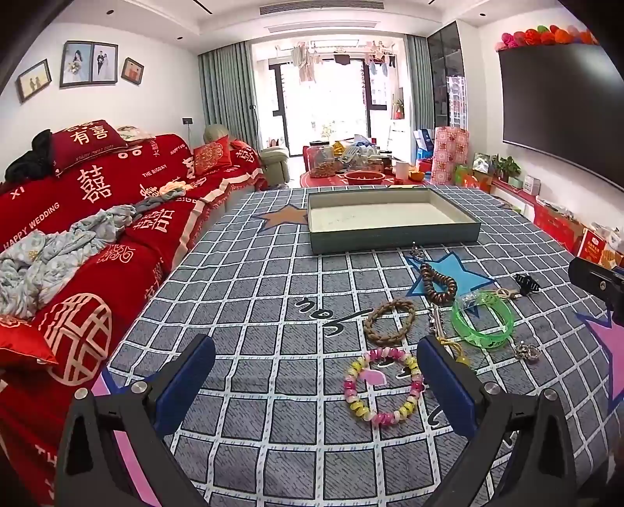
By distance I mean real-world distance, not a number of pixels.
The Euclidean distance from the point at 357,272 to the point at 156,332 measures 263 mm.
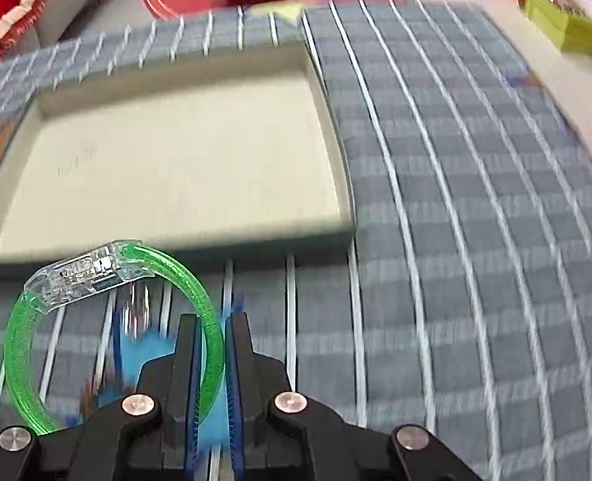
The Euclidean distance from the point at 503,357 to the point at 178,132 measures 303 mm.
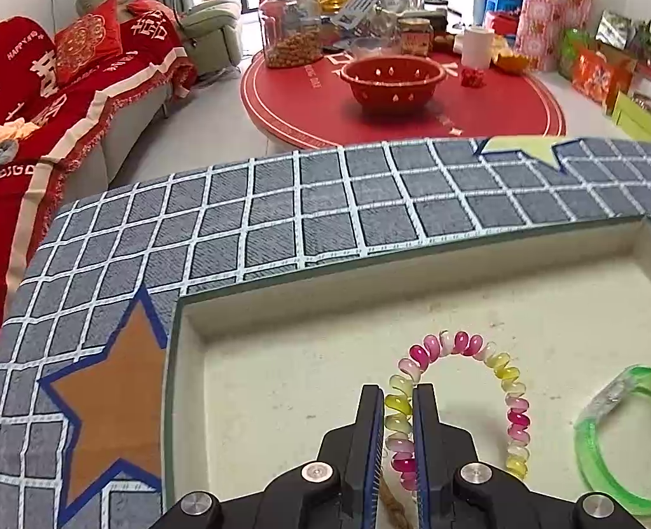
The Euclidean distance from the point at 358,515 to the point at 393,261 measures 143 mm.
